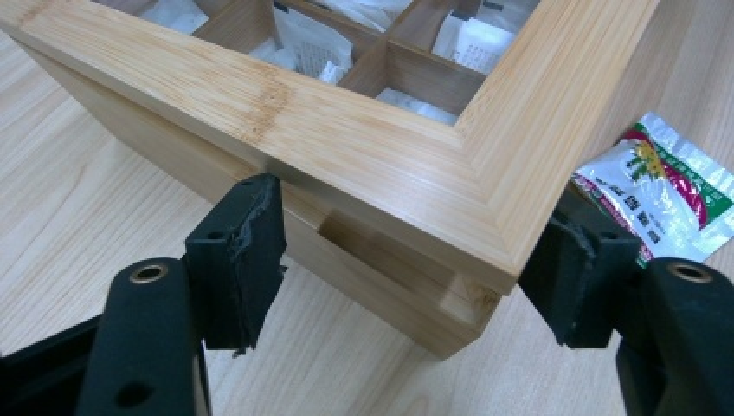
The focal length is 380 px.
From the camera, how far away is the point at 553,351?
162 millimetres

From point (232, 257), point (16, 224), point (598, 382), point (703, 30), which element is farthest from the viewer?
point (703, 30)

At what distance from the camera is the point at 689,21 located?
0.25m

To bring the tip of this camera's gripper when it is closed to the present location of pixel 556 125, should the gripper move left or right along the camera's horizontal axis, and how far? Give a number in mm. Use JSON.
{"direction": "right", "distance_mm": 31}

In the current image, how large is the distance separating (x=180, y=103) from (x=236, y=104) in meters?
0.02

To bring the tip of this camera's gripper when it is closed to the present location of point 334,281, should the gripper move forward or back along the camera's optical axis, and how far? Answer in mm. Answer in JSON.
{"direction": "forward", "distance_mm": 56}

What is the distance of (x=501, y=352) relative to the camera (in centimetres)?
16.3

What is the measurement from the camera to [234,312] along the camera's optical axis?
0.07 metres

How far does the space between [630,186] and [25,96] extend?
14.72 inches

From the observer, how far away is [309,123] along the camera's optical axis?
0.09 metres

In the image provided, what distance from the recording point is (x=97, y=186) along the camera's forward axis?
8.48 inches

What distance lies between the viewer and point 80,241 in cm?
20.0

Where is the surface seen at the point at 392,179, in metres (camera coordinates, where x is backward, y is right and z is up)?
(-0.078, 0.005, 0.006)

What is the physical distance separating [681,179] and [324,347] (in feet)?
0.64

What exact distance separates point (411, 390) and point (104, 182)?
0.20 metres

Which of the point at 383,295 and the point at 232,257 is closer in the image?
the point at 232,257

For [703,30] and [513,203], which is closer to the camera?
[513,203]

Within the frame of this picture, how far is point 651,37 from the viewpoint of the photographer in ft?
0.79

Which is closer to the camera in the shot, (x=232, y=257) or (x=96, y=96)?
(x=232, y=257)

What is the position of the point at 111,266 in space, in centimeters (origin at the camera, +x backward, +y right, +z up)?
(-19.2, -13.2, -3.0)

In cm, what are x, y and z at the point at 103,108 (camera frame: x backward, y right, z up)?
(-17.7, -12.5, 4.7)

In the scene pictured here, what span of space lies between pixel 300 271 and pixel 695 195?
20.1 cm

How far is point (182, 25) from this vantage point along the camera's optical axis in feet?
0.65

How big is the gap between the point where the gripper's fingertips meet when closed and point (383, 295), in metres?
0.03

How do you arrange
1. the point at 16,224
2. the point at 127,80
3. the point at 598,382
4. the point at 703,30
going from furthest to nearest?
the point at 703,30
the point at 16,224
the point at 598,382
the point at 127,80

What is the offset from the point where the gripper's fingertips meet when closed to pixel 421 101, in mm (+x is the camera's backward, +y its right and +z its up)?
(-46, 13, 47)

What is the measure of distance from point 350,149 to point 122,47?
0.299 feet
